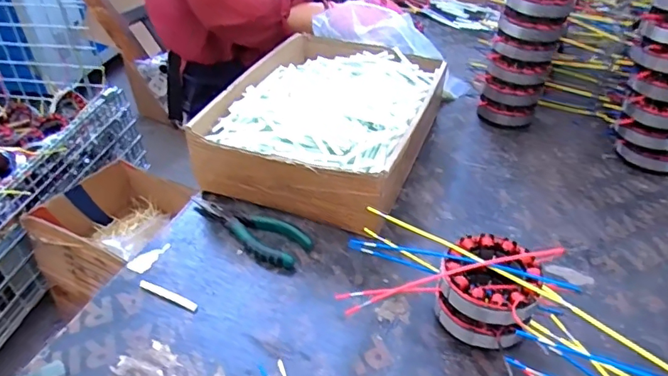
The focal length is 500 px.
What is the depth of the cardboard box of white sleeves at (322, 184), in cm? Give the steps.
Edge pixels: (192, 119), (408, 178)
Physical span across the view ≈ 29.8 cm
Span in the image = √((408 − 192)² + (178 − 119)²) = 224 px
Distance = focal length × physical span ÷ span in the image = 500 × 29.8 ÷ 224 = 66.5 cm
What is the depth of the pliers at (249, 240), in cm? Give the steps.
Edge pixels: (191, 199), (313, 247)
Physical span across the view ≈ 14.6 cm
Span in the image = √((313 − 191)² + (247 − 199)²) = 131 px
Distance = focal length × physical span ÷ span in the image = 500 × 14.6 ÷ 131 = 55.7 cm
